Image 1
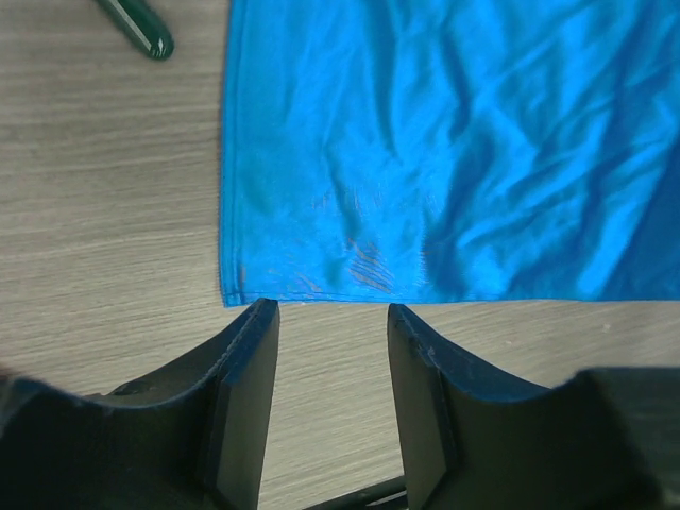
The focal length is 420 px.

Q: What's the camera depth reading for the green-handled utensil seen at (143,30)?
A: Its depth is about 16.3cm.
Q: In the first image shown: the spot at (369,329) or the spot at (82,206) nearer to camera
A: The closer one is the spot at (82,206).
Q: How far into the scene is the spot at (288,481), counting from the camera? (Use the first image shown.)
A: It's about 29.4cm away.
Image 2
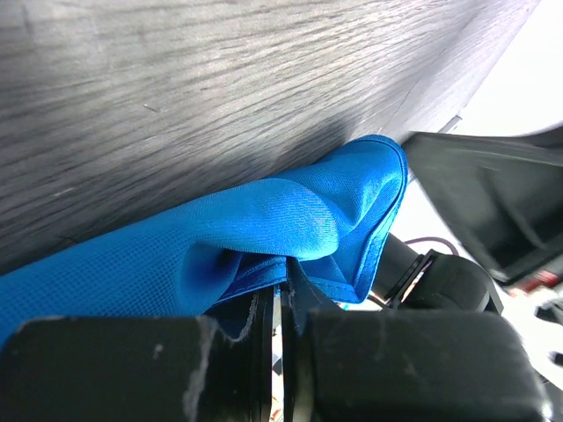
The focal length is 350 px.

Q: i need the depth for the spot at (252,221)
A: The spot at (252,221) sits about 8.0cm away.
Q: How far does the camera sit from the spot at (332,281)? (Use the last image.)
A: About 14.8cm from the camera.
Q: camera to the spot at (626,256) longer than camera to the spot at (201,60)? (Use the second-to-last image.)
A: Yes.
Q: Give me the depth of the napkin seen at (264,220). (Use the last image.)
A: Estimated at 8.3cm.
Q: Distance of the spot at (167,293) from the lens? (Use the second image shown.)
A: It's 6.6cm away.
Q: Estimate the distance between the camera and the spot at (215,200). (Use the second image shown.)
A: Somewhere near 7.9cm.
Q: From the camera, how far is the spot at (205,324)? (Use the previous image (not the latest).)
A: It's about 22.8cm away.
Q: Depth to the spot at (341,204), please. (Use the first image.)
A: Estimated at 23.1cm.
